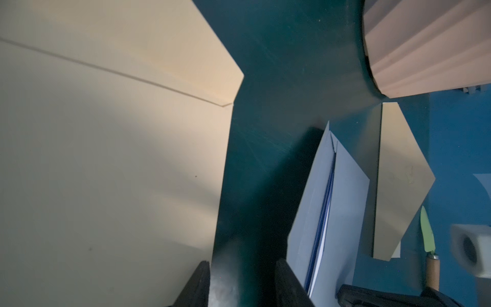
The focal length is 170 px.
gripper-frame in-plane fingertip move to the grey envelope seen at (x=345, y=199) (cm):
right by 10.6, then down by 2.2
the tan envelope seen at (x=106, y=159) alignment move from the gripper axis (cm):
left by 5.7, then up by 5.7
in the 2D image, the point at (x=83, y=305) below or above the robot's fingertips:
below
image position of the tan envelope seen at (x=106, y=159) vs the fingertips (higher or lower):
higher
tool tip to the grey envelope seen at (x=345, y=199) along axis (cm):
8.0
